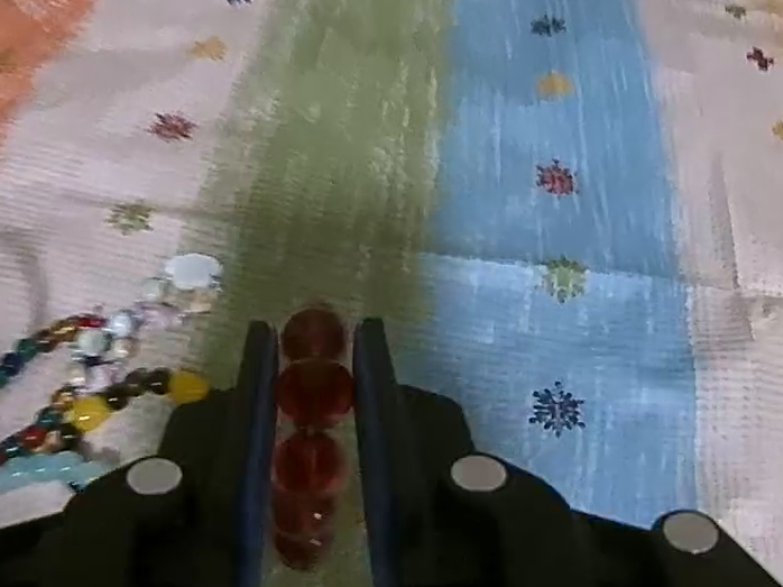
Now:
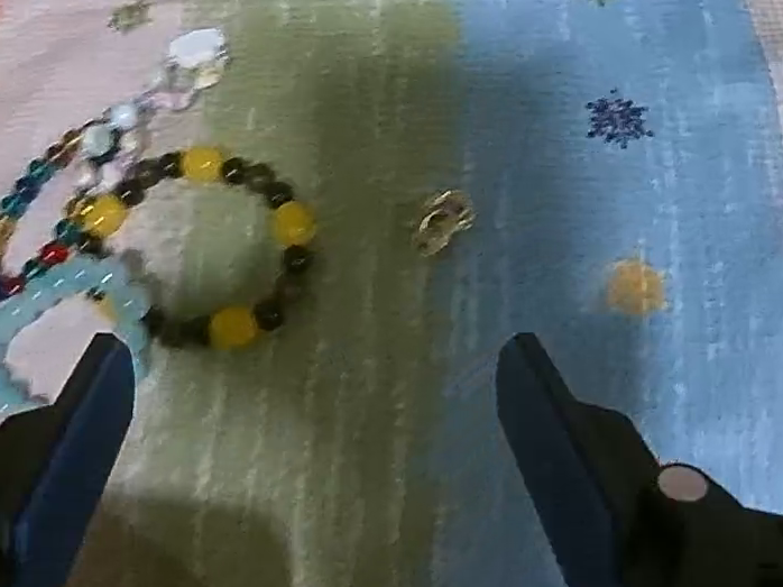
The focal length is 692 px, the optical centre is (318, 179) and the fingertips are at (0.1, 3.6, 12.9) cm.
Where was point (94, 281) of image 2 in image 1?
[74, 474]
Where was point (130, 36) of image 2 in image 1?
[128, 238]
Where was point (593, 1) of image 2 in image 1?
[555, 297]
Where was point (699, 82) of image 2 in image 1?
[631, 382]
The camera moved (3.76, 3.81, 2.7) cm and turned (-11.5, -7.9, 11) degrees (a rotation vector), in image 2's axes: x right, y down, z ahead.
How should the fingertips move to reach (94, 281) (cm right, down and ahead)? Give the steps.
Same point in image 1: (74, 474)
Lens distortion: large, but it has little effect on this depth
Corrected for the turn = (74, 474) rotated by (11.5, 7.9, -11) degrees = (230, 343)
Parallax in x = 230 - 94 = 136 px
Pixels from centre = 230 - 318 = -88 px
Depth = (focal length · move right - pixels from centre · move ahead) / parallax = (692 · 3.76 - (-88) · 2.7) / 136 = (2601.92 - (-237.6)) / 136 = 2839.52 / 136 = 20.9 cm
Right of the camera ≈ -7.1 cm
Down from the camera ≈ 3.2 cm
Offset = (right, down, depth) - fingertips = (-7.1, 3.2, 20.9) - (0.1, 3.6, 12.9) = (-7.2, -0.4, 8.0) cm
Between the fingers? no
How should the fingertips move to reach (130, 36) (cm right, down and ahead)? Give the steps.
Same point in image 1: (128, 238)
Lens distortion: small
Corrected for the turn = (128, 238) rotated by (11.5, 7.9, -11) degrees = (228, 125)
Parallax in x = 228 - 130 = 98 px
Pixels from centre = 228 - 318 = -90 px
Depth = (focal length · move right - pixels from centre · move ahead) / parallax = (692 · 3.76 - (-90) · 2.7) / 98 = (2601.92 - (-243)) / 98 = 2844.92 / 98 = 29.0 cm
Right of the camera ≈ -8.2 cm
Down from the camera ≈ -6.2 cm
Offset = (right, down, depth) - fingertips = (-8.2, -6.2, 29.0) - (0.1, 3.6, 12.9) = (-8.3, -9.8, 16.1) cm
Between the fingers? no
